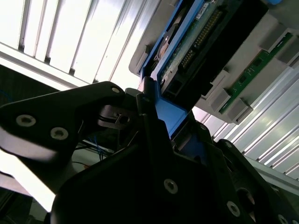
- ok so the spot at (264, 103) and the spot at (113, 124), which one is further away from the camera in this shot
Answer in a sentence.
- Of the pair the spot at (264, 103) and the spot at (113, 124), the one farther out is the spot at (264, 103).
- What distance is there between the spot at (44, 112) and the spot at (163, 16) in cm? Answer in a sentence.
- The vector from the spot at (44, 112) to the spot at (163, 16) has a length of 21.8 cm.
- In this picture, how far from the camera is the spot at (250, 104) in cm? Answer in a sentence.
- Looking through the camera, the spot at (250, 104) is about 30.6 cm away.
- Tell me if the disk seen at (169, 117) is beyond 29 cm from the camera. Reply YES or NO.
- NO
